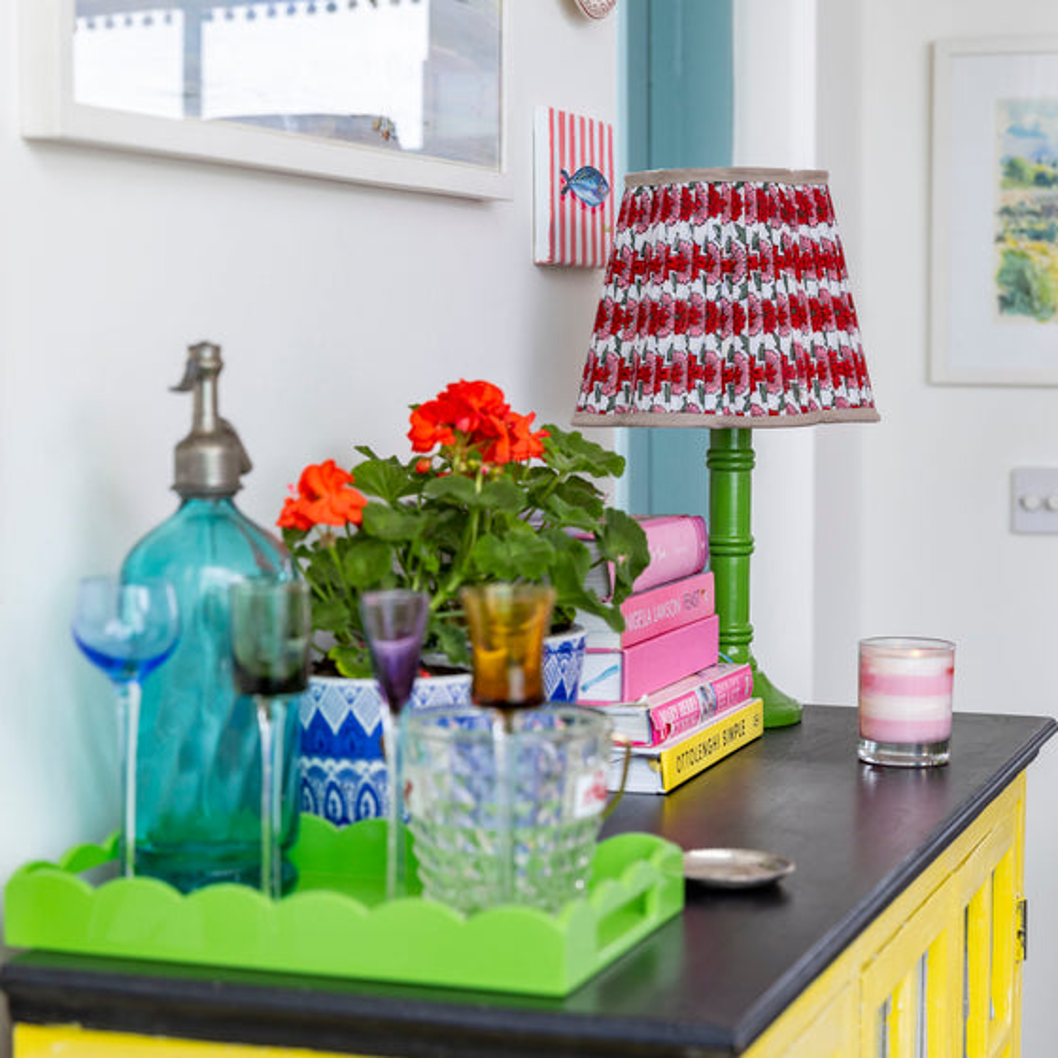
Operator: What's the biggest dimension of the striped card with fish at (573, 189)?
1. 0.23 m 2. 0.15 m
Robot: 2
Operator: What's the biggest dimension of the table lamp at (728, 342)?
1. 1.05 m 2. 0.72 m 3. 0.50 m
Robot: 3
Operator: Is the table lamp at (728, 342) more than 0.12 m in width?
1. Yes 2. No
Robot: 1
